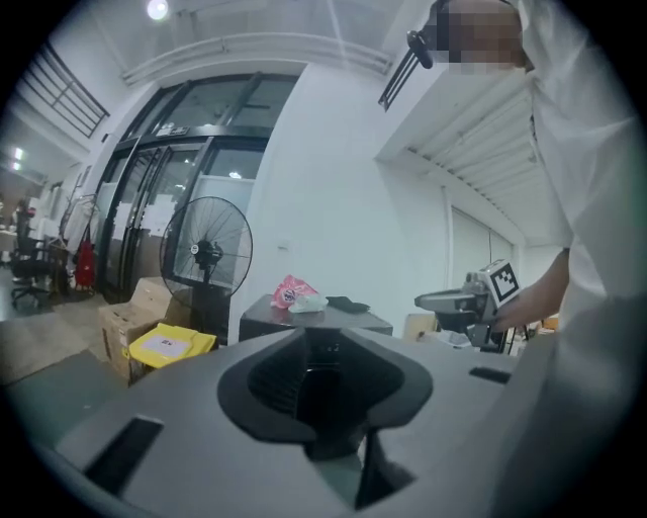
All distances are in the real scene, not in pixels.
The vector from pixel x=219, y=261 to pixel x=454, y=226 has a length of 3.2 m.
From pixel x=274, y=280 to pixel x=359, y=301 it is 0.8 m.
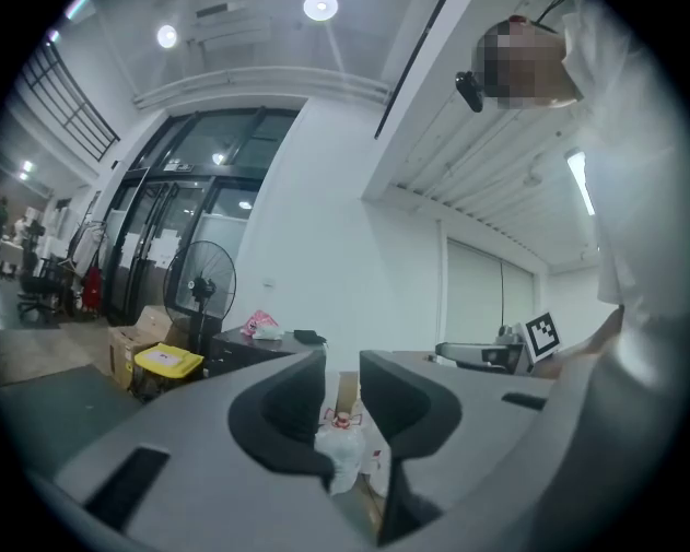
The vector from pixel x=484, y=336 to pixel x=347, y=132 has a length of 4.1 m.
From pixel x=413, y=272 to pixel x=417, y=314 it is 0.5 m.
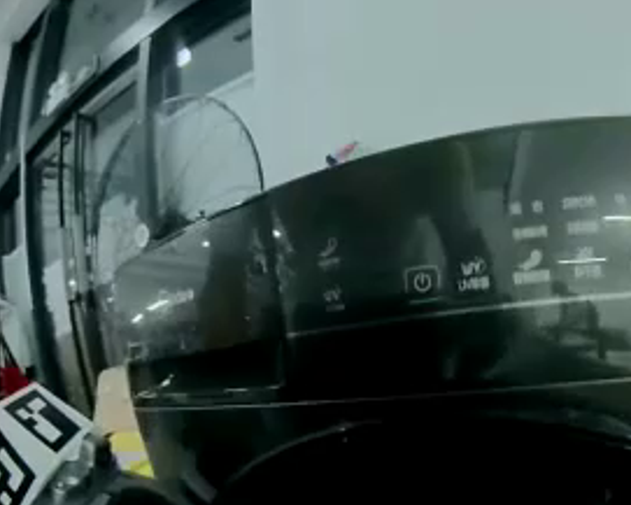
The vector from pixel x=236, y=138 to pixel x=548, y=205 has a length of 1.8 m.
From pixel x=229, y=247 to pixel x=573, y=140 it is 0.2 m.
